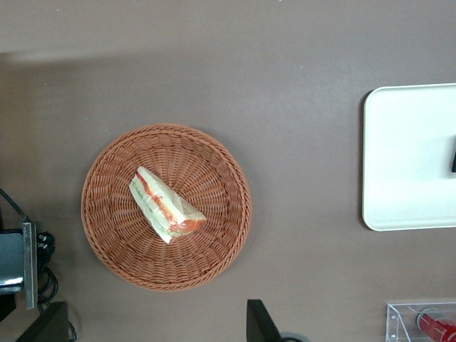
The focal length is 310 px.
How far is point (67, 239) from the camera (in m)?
0.597
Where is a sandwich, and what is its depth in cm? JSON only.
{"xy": [165, 205], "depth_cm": 48.1}
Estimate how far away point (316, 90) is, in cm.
55.8
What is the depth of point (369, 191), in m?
0.579
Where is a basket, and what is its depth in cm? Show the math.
Pixel: (207, 160)
Opposite edges: (81, 207), (251, 207)
Size in pixels = 251 - 81 = 170 px
True size ≈ 29.1 cm
Distance from the camera = focal length × true size / size in pixels = 310 × 29.1 / 170 = 53.1 cm
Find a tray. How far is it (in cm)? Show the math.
Pixel: (409, 168)
Opposite edges: (408, 86), (408, 229)
Size in pixels = 229 - 86 = 143 px
True size ≈ 26.6 cm
Distance from the camera = focal length × true size / size in pixels = 310 × 26.6 / 143 = 57.7 cm
